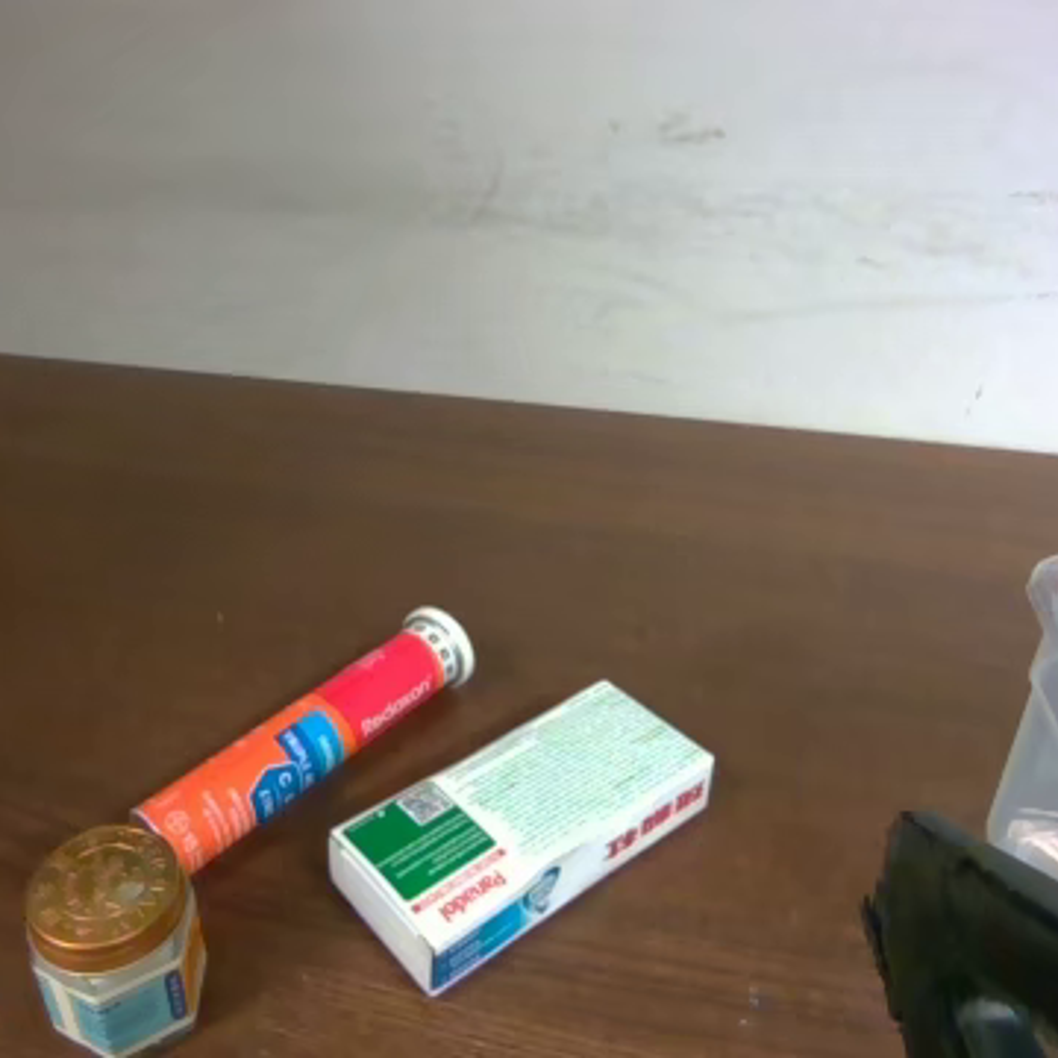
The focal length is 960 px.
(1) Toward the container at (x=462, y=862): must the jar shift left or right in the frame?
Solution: Right.
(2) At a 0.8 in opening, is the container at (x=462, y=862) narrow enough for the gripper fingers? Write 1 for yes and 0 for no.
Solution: 0
